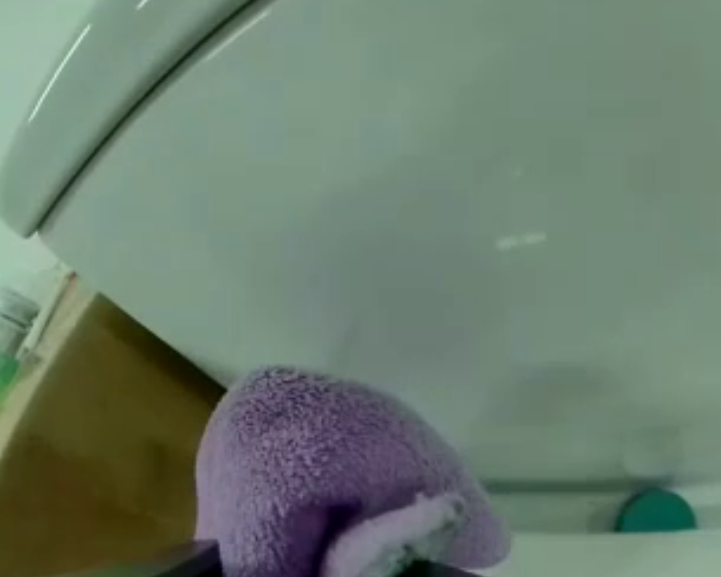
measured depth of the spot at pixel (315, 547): 7.1 centimetres
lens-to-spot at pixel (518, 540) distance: 18.2 centimetres
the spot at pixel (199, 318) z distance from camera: 14.8 centimetres
